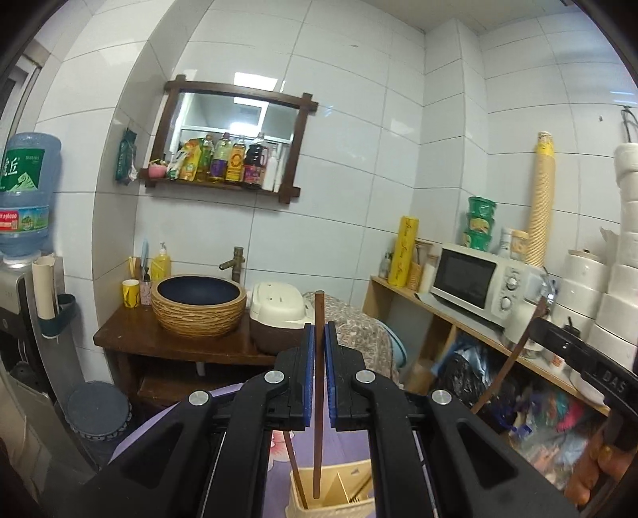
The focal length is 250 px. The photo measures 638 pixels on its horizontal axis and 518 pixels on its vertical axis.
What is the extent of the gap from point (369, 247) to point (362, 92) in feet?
2.985

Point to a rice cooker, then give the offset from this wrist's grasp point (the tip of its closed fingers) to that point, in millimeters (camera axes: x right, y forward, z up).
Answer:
[277, 319], offset (-129, 602, -124)

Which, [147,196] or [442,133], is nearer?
[147,196]

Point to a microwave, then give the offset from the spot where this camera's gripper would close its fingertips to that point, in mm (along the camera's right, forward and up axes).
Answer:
(475, 283), offset (617, 704, -28)

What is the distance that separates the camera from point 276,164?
3.323ft

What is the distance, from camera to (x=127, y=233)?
0.839 metres

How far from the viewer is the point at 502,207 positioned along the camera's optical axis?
1007 mm

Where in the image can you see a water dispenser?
(24, 207)

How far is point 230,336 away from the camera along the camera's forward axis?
836 mm

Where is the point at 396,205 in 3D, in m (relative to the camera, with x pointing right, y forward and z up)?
(0.445, 1.349, 0.361)

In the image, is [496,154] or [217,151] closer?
[217,151]

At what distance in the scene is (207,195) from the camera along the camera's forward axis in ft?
3.319

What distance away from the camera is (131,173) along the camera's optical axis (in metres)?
0.663

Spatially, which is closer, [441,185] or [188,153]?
[188,153]

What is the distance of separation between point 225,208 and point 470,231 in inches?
43.90

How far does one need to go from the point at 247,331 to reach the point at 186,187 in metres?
0.703

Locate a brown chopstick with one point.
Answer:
(318, 399)

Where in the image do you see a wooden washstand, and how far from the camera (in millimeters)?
(176,339), 718 millimeters

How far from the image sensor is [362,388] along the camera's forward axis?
0.071 metres

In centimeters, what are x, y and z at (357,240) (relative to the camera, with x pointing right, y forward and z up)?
(20.3, 131.8, 14.6)

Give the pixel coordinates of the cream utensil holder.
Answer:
[335, 492]

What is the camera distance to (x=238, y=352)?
0.755 m

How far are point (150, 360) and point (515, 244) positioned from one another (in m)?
1.647
